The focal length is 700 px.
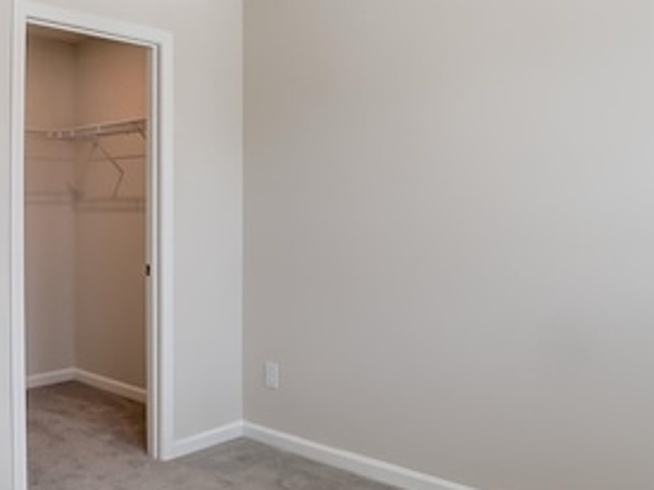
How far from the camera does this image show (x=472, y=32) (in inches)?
115

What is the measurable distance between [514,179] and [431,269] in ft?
1.78

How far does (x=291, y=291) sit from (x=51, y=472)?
4.73 feet

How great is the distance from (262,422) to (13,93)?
6.99 feet

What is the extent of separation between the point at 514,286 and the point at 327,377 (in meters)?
1.10

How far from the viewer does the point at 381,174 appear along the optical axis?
3245 mm

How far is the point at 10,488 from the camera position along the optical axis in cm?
284

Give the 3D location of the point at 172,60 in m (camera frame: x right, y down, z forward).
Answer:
(-0.78, -0.93, 3.41)

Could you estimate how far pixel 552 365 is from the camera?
9.24ft

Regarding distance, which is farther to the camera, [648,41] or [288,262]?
[288,262]

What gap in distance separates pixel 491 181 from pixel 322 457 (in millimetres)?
1615

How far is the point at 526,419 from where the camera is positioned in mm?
2895

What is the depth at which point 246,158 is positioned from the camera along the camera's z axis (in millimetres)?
3808

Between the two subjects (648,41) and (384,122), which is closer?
(648,41)

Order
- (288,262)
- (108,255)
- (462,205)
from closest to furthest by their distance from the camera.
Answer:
(462,205) < (288,262) < (108,255)

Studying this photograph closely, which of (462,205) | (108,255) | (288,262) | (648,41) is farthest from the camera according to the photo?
(108,255)

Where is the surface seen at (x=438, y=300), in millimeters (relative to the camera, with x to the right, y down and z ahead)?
(475, 237, 3116)

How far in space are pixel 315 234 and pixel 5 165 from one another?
1493mm

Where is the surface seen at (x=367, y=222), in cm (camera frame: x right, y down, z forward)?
(18, -11, 332)

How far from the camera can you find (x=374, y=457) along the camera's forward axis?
11.1 ft

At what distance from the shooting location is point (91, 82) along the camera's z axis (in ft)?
15.7

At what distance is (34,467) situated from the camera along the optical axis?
10.8 feet

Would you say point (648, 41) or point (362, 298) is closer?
point (648, 41)
